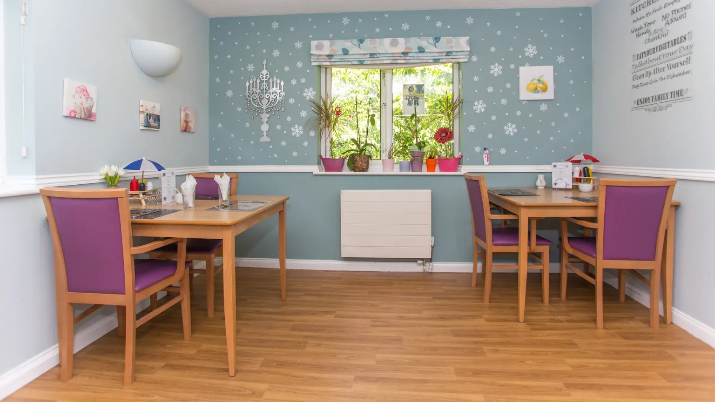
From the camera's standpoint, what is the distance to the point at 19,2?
2066mm

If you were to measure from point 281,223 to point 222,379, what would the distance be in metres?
1.28

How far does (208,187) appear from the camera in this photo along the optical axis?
3.21 meters

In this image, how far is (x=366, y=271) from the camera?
3943 mm

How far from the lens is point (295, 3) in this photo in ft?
11.9

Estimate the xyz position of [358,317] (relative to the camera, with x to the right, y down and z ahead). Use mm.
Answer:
(7, 740, 2791)

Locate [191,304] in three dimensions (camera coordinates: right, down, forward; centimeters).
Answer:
(-115, 72, 304)

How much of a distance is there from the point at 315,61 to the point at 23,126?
7.67 ft

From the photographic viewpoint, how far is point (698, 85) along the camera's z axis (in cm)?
249

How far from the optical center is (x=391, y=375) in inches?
80.4

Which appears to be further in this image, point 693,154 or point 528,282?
point 528,282

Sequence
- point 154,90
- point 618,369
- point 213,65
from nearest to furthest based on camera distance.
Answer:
point 618,369, point 154,90, point 213,65

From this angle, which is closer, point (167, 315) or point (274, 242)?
point (167, 315)

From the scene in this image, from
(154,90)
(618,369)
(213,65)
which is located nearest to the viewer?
(618,369)

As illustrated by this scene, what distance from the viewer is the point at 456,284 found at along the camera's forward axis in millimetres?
3518

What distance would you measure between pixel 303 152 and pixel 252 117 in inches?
22.0

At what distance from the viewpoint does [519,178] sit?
150 inches

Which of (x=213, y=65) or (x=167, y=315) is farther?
(x=213, y=65)

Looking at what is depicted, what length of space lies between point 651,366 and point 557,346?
0.42 metres

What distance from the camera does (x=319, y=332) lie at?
8.32 ft

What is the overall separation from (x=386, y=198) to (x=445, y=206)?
1.80 feet

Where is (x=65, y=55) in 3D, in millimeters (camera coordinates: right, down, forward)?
(-1505, -752, 2258)

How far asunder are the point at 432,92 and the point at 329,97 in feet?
3.10
